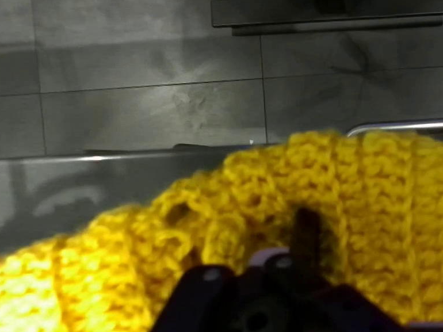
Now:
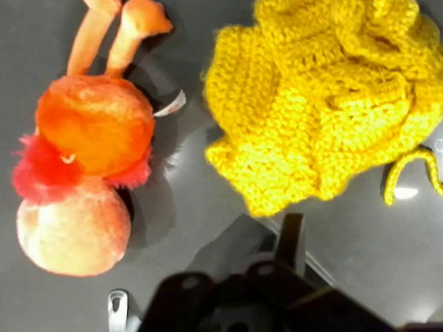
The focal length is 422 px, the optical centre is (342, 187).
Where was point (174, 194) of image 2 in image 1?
out of view
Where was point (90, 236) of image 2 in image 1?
out of view
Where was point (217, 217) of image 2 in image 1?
out of view
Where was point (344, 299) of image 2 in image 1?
on the gripper
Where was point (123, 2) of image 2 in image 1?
out of view
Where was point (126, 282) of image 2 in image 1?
out of view
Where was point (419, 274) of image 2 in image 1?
out of view
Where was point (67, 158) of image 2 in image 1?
out of view
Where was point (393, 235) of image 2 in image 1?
out of view
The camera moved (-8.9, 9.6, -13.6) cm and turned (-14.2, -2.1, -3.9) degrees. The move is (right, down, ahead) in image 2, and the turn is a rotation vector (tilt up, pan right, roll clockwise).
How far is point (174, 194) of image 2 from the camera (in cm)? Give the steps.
Same point in image 1: out of view, so can't triangulate
Depth: about 37.4 cm
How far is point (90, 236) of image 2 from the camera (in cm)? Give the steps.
Same point in image 1: out of view, so can't triangulate
Depth: about 31.4 cm
